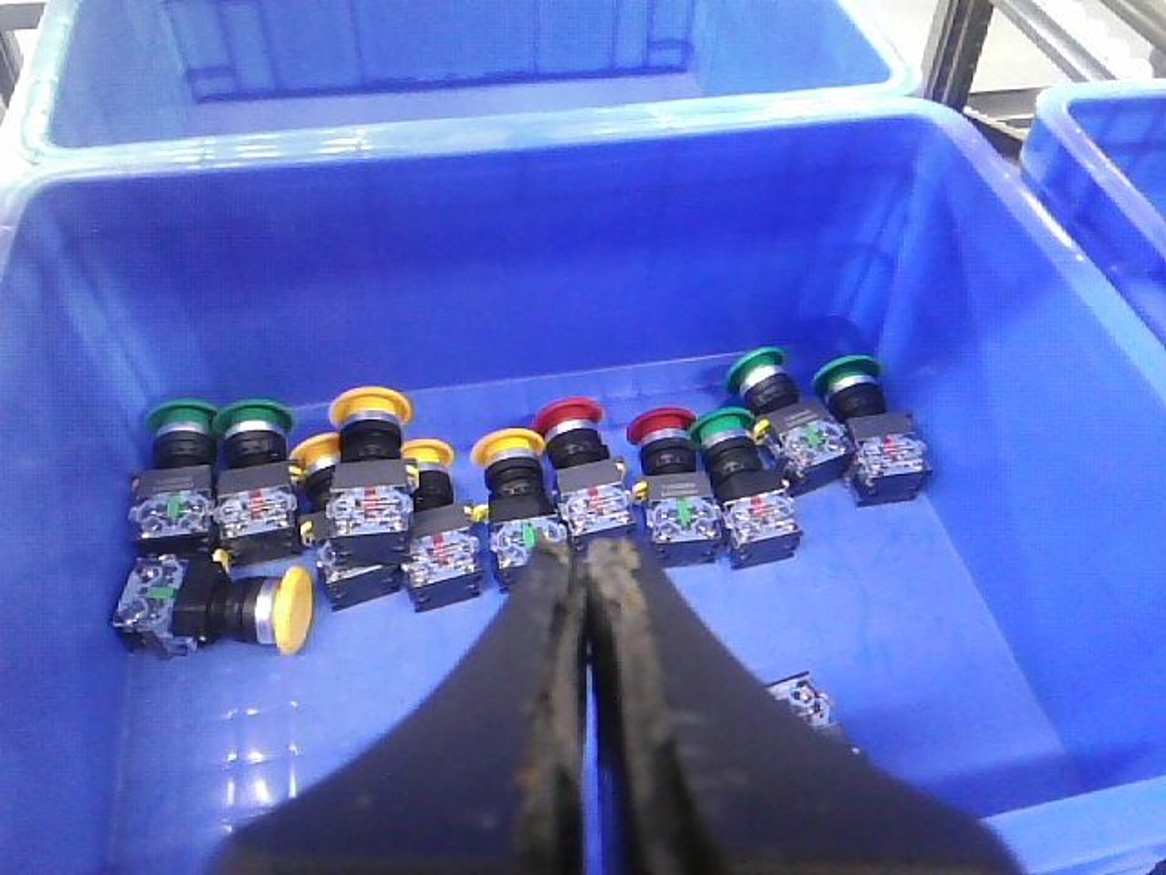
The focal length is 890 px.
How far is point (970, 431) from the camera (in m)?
0.432
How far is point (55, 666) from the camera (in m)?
0.330
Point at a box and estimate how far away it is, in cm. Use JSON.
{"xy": [139, 82], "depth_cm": 55.5}
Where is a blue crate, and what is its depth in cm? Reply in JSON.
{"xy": [977, 620], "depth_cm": 43.0}
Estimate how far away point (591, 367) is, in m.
0.520
